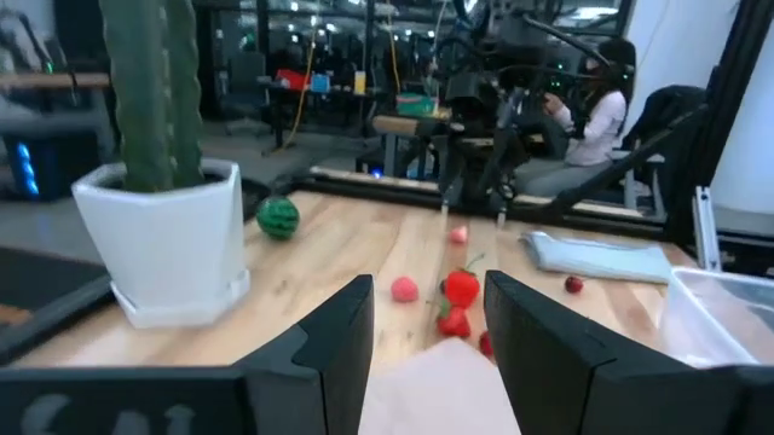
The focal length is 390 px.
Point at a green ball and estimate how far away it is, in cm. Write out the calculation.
Position in the image: (278, 216)
Endpoints: (256, 218), (299, 218)
Size in pixels = 299 − 256 = 43 px
Real size ≈ 6.1 cm
Distance = focal length × real size / size in pixels = 390 × 6.1 / 43 = 55.3 cm
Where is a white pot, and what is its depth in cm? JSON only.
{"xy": [167, 239], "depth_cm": 34.1}
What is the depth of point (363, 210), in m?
0.74
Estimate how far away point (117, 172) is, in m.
0.37
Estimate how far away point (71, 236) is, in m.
2.21
